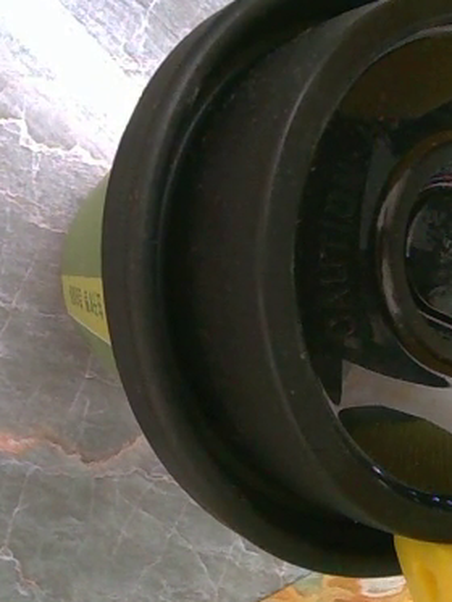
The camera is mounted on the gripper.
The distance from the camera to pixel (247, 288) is 6.5 cm.
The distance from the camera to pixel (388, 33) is 6.9 cm.
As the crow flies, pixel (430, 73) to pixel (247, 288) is 3.6 cm.
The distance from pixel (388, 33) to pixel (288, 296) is 3.2 cm.
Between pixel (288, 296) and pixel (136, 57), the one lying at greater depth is pixel (136, 57).
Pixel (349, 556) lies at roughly 8.8 cm from the camera.
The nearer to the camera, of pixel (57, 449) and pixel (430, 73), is pixel (430, 73).
